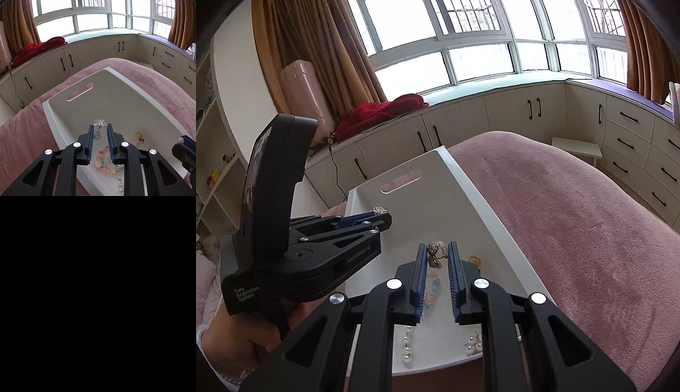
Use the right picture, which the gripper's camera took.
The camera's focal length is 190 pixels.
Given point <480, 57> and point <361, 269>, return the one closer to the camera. point <361, 269>
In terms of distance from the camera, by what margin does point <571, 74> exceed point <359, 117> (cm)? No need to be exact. 23 centimetres
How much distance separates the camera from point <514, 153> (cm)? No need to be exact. 36 centimetres
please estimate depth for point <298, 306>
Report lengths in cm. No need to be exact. 7 centimetres
